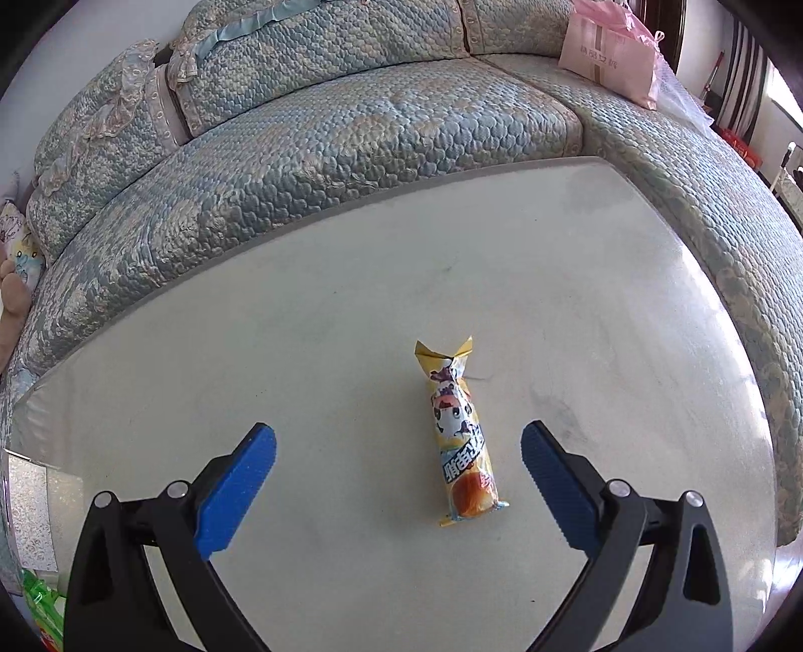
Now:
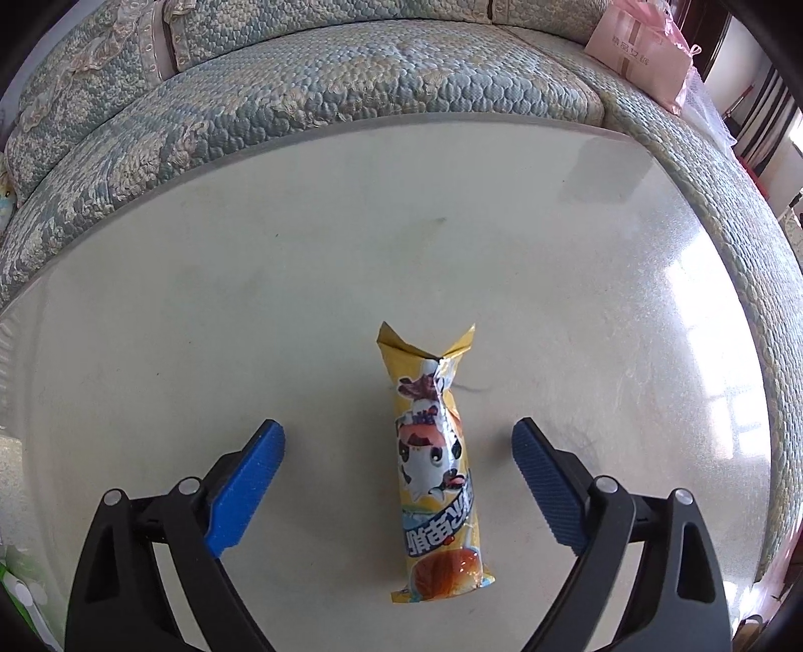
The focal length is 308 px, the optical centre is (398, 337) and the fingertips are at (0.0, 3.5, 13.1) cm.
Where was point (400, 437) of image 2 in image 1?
[434, 405]
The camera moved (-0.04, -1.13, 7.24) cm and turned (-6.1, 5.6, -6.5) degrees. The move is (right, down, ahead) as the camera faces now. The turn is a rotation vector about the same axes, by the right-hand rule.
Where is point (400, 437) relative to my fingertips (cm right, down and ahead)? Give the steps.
Same point in image 1: (434, 405)
Lens distortion: small
With the camera's turn undone = (434, 405) rotated by (6.1, -5.6, 6.5) degrees = (398, 373)
Shift in y = 373 − 437 = -64 px
Pixels from centre = 373 − 337 = 36 px
Depth = (focal length × move down − pixels from centre × move ahead) ÷ shift = (308 × (-1.13) − 36 × 7.24) ÷ (-64) = (-348.04 − 260.64) ÷ (-64) = -608.68 ÷ (-64) = 9.5 cm
Right of the camera = (x − centre x) × depth ÷ focal length = (400 − 398) × 9.5 ÷ 308 = 0.1 cm
Down from the camera = (y − centre y) × depth ÷ focal length = (437 − 337) × 9.5 ÷ 308 = 3.1 cm
From the fingertips = (right, down, depth) − fingertips = (0.1, 3.1, 9.5) − (0.0, 3.5, 13.1) = (0.1, -0.4, -3.6) cm
If I closed now, would that point be between the fingertips? maybe
